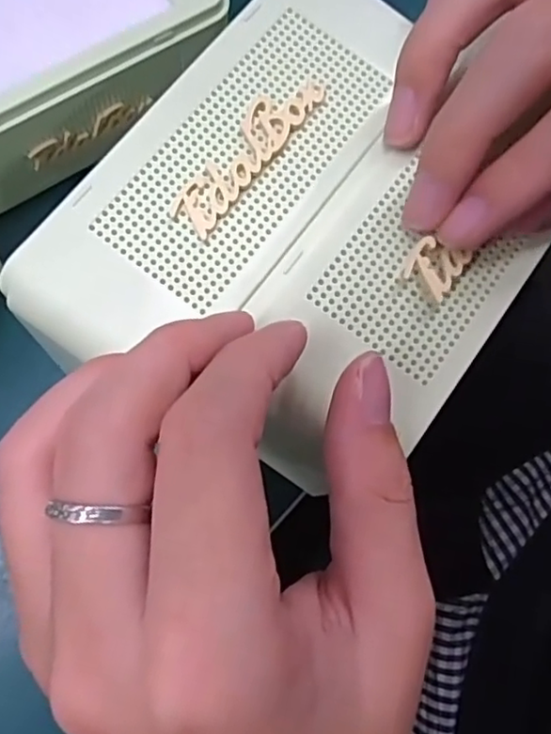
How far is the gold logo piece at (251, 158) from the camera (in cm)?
16.8
